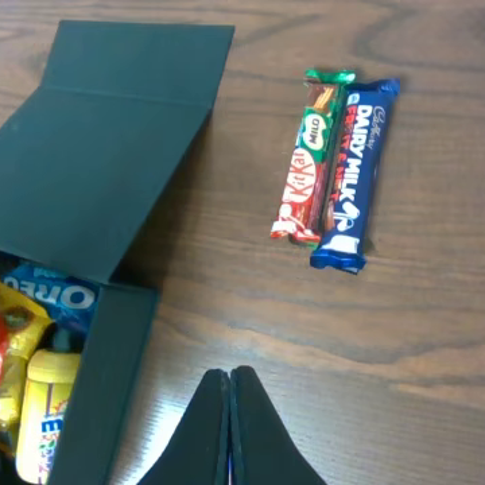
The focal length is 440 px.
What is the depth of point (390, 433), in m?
0.295
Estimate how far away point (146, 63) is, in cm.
41.1
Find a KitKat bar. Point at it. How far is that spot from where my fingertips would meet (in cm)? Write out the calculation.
Where the fingertips would meet: pixel (222, 400), depth ≈ 9.5 cm
KitKat bar: pixel (298, 220), depth ≈ 32.0 cm
Forward = object depth − fingertip depth = 32.0 − 9.5 = 22.5 cm
Right of the fingertips ≈ 5.5 cm
Down from the fingertips ≈ -4.9 cm
Total distance = √(forward² + right² + down²) = √(22.5² + 5.5² + (-4.9)²) = 23.7 cm
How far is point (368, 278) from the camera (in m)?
0.316
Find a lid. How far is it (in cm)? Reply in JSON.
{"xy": [49, 200], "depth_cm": 34.8}
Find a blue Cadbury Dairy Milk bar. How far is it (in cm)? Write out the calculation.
Location: (369, 103)
Edge pixels: (336, 267), (373, 82)
Size in pixels = √((373 − 336)² + (267 − 82)²) = 189 px
Actual size ≈ 14.0 cm
Distance = focal length × actual size / size in pixels = 440 × 14.0 / 189 = 32.6 cm
